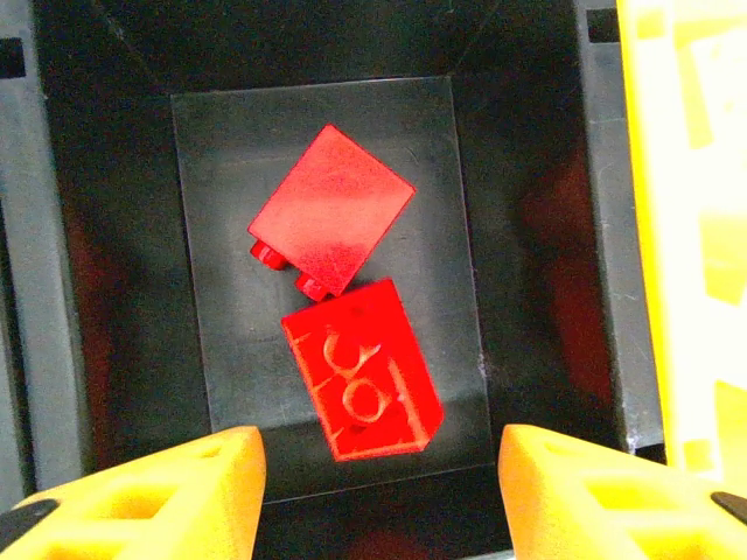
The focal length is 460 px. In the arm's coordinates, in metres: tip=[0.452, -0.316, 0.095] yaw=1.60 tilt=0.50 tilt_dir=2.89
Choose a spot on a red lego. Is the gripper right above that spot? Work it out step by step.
Red lego: at (354, 344)
Where the gripper would land: (363, 410)
Offset right in the image ≈ -0.002 m
Offset up in the image ≈ 0.018 m
Image right, in the arm's axes = (cos(yaw), sin(yaw)) = (cos(1.60), sin(1.60)) = (-0.029, 1.000)
Image up, in the arm's axes = (-sin(yaw), cos(yaw)) = (-1.000, -0.029)
Move = offset right × image right + offset up × image up = -0.002 × (-0.029, 1.000) + 0.018 × (-1.000, -0.029) = (-0.018, -0.003) m
New position = tip + move = (0.452, -0.316) + (-0.018, -0.003) = (0.434, -0.319) m
Length of the move = √((-0.018)² + (-0.003)²) = 0.018 m
Lined up (within 0.02 m)? 0.018 < 0.02, so yes
